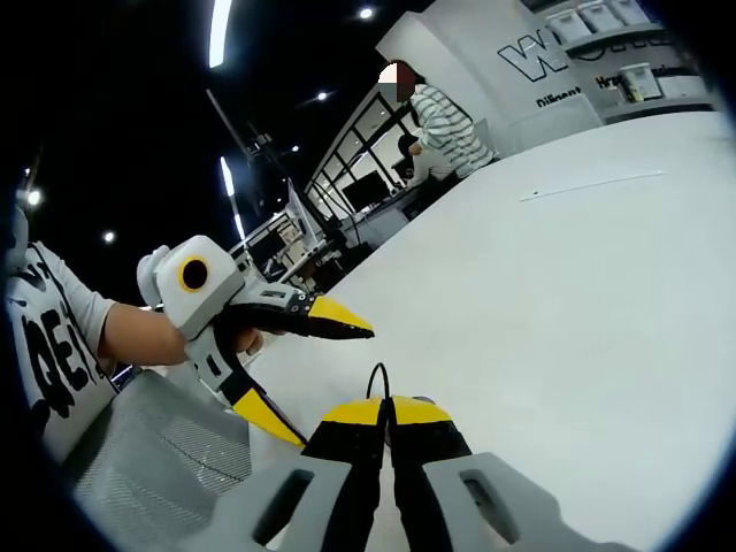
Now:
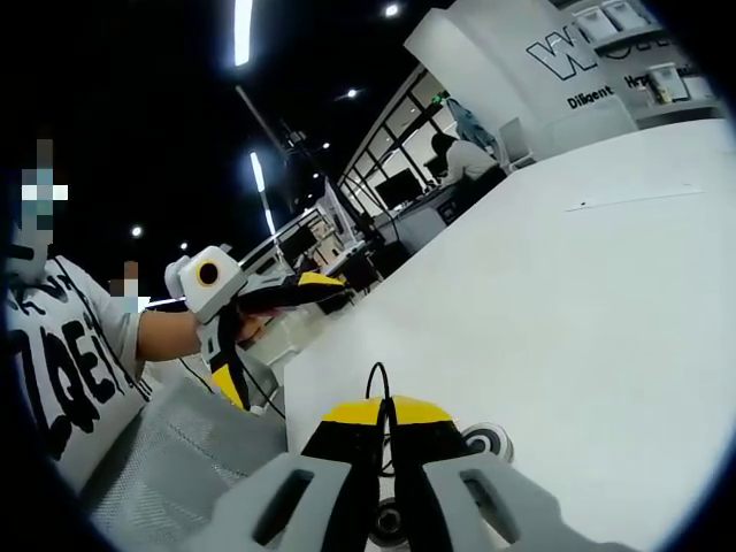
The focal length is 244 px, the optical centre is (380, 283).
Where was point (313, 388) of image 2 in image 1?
[275, 381]
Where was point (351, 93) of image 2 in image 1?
[321, 96]
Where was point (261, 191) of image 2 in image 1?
[231, 195]
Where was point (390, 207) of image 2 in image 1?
[357, 209]
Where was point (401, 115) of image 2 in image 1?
[371, 118]
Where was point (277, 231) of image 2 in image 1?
[247, 236]
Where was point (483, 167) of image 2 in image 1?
[449, 167]
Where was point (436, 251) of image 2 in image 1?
[395, 247]
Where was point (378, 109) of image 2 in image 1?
[348, 112]
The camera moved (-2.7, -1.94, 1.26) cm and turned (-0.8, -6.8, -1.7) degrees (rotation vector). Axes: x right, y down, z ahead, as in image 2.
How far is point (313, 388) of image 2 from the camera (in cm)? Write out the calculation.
Match in image 1: (275, 381)
Lens distortion: too large to triangulate
Estimated depth ≈ 38.9 cm
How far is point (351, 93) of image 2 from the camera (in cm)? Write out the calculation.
Match in image 1: (321, 96)
Lens distortion: too large to triangulate
Estimated depth ≈ 288.2 cm
